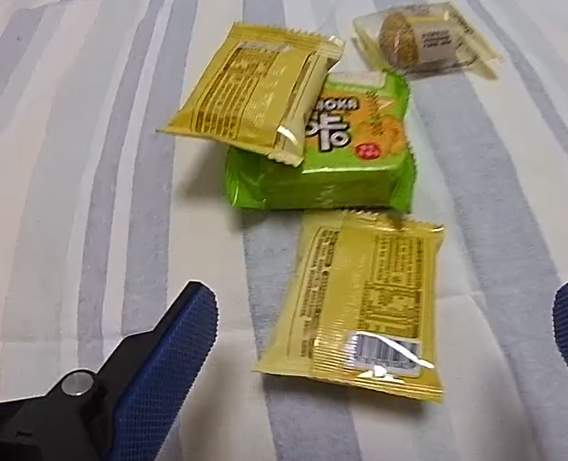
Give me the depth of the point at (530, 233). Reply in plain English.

Approximately 0.167m.

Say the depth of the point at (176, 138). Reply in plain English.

0.210m from the camera.

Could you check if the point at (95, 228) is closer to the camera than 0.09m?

no

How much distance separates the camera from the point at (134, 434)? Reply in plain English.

Maybe 0.080m.

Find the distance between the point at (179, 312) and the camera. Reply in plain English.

Approximately 0.108m.

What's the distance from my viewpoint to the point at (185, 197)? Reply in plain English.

Approximately 0.191m.

